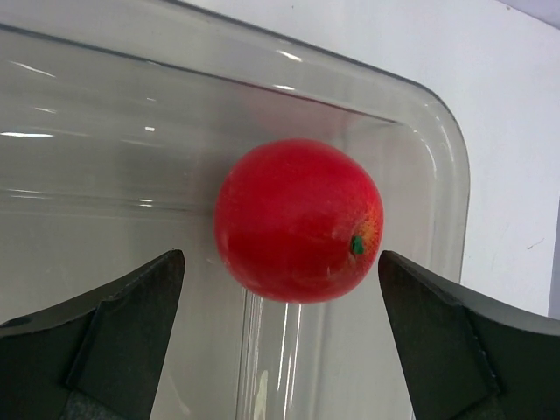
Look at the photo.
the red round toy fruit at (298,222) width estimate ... 7.2 cm
